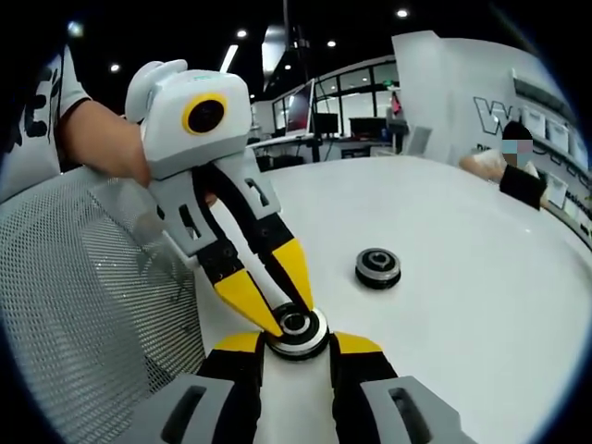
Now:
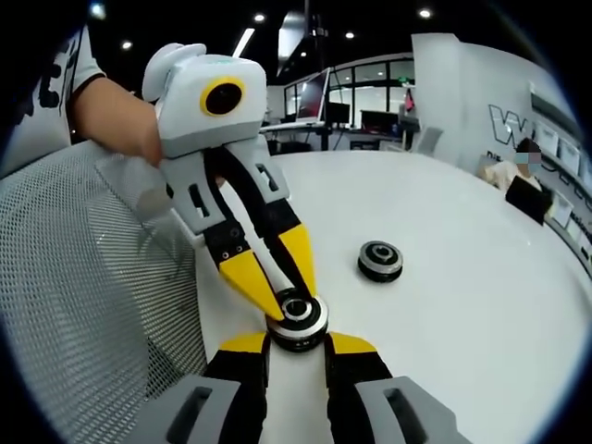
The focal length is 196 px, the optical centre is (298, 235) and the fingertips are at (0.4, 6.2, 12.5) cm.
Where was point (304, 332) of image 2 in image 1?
[304, 346]
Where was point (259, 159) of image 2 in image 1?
[248, 174]
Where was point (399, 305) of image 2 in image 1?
[399, 310]
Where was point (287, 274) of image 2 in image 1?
[283, 289]
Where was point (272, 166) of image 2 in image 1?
[261, 180]
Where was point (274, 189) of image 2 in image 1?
[265, 204]
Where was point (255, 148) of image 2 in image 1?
[243, 163]
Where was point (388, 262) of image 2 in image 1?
[385, 268]
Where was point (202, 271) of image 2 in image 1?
[201, 292]
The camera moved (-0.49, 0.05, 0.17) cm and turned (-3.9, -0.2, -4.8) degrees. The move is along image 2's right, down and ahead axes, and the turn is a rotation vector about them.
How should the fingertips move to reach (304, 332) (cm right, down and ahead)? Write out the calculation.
Same point in image 1: (304, 346)
Lens distortion: too large to triangulate
Depth by eye ≈ 10.8 cm
Right of the camera ≈ 0.4 cm
Down from the camera ≈ 5.8 cm
From the fingertips = (right, down, depth) − fingertips = (0.4, 5.8, 10.8) − (0.4, 6.2, 12.5) = (0.0, -0.4, -1.7) cm
Would the fingertips close on that exact spot? yes
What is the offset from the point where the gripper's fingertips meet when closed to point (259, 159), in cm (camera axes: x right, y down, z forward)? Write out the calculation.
Same point in image 1: (248, 174)
Lens distortion: small
With the camera's turn undone = (248, 174) rotated by (3.9, 0.2, 4.8) degrees = (253, 155)
Parallax in x = 253 − 259 = -6 px, too small to triangulate
Depth by eye ≈ 13.1 cm
Right of the camera ≈ -2.8 cm
Down from the camera ≈ -5.5 cm
From the fingertips = (right, down, depth) − fingertips = (-2.8, -5.5, 13.1) − (0.4, 6.2, 12.5) = (-3.2, -11.7, 0.6) cm
Would the fingertips close on that exact spot? no
